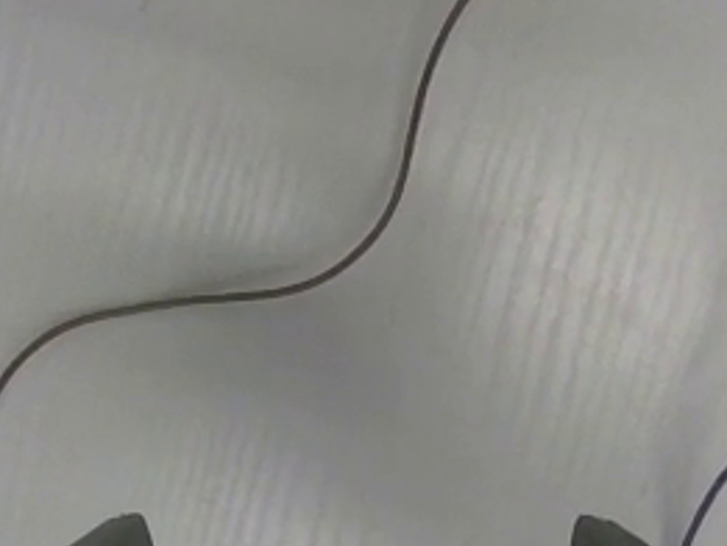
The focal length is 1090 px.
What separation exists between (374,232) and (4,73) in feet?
0.271

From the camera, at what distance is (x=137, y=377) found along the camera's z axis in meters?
0.235

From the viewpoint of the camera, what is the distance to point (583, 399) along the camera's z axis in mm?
237

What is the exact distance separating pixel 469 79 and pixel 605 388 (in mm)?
72

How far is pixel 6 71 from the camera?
0.753 ft

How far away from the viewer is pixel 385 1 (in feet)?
0.756

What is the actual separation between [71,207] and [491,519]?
113mm

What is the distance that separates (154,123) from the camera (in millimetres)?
231

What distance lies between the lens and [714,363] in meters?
0.238

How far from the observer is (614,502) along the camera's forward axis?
9.43 inches

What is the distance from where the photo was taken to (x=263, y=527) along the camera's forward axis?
9.37 inches

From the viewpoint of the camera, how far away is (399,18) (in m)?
0.231

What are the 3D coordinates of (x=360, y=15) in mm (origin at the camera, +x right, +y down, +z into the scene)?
(-1, -52, 230)

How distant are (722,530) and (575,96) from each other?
10.2 cm

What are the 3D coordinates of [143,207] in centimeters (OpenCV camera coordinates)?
(-4.6, -1.3, 23.2)

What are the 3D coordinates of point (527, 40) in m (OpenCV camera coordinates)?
(0.034, -0.047, 0.232)

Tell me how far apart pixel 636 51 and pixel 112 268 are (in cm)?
11.8
